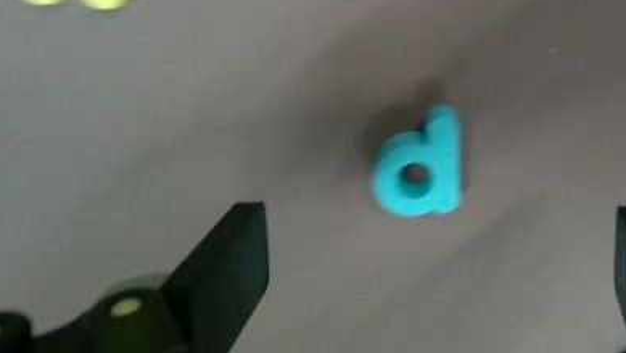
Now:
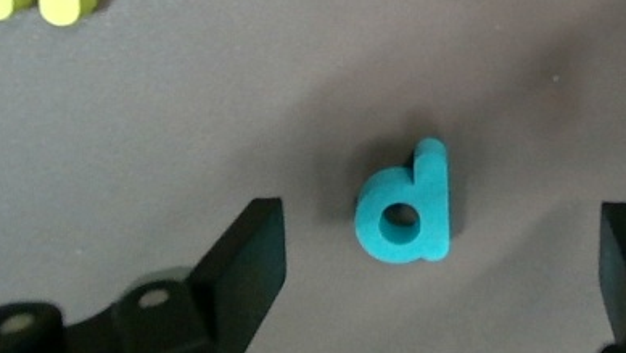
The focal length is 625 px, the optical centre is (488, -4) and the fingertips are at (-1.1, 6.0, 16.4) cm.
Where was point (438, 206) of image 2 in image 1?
[449, 166]
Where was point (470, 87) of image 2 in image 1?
[478, 59]
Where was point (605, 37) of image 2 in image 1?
[597, 15]
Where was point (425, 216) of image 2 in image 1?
[437, 174]
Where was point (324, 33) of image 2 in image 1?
[345, 11]
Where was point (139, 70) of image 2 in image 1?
[174, 48]
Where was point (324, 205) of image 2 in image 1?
[345, 163]
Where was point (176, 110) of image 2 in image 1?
[209, 84]
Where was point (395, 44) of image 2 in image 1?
[410, 21]
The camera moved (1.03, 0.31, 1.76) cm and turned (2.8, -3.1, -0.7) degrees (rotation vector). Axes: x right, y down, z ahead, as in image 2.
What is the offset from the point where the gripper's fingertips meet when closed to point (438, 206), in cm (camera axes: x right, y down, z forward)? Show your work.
Same point in image 1: (449, 166)
Lens distortion: small
Without the rotation = (449, 166) rotated by (-2.8, 3.1, 0.7) degrees = (480, 199)
Disparity in x = 480 - 438 = 42 px
Pixels from centre = 480 - 488 = -8 px
Depth = (focal length * move right - pixels from centre * move ahead) / disparity = (625 * 1.03 - (-8) * 1.76) / 42 = (643.75 - (-14.08)) / 42 = 657.83 / 42 = 15.7 cm
Right of the camera = (x - centre x) * depth / focal length = (438 - 488) * 15.7 / 625 = -1.3 cm
Down from the camera = (y - centre y) * depth / focal length = (206 - (-4)) * 15.7 / 625 = 5.3 cm
Offset = (right, down, depth) - fingertips = (-1.3, 5.3, 15.7) - (-1.1, 6.0, 16.4) = (-0.2, -0.7, -0.7) cm
Between the fingers? yes
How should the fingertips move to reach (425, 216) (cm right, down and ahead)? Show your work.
Same point in image 1: (437, 174)
Lens distortion: small
Without the rotation = (437, 174) rotated by (-2.8, 3.1, 0.7) degrees = (468, 206)
Disparity in x = 468 - 425 = 43 px
Pixels from centre = 468 - 488 = -20 px
Depth = (focal length * move right - pixels from centre * move ahead) / disparity = (625 * 1.03 - (-20) * 1.76) / 43 = (643.75 - (-35.2)) / 43 = 678.95 / 43 = 15.8 cm
Right of the camera = (x - centre x) * depth / focal length = (425 - 488) * 15.8 / 625 = -1.6 cm
Down from the camera = (y - centre y) * depth / focal length = (216 - (-4)) * 15.8 / 625 = 5.6 cm
Offset = (right, down, depth) - fingertips = (-1.6, 5.6, 15.8) - (-1.1, 6.0, 16.4) = (-0.5, -0.4, -0.6) cm
Between the fingers? yes
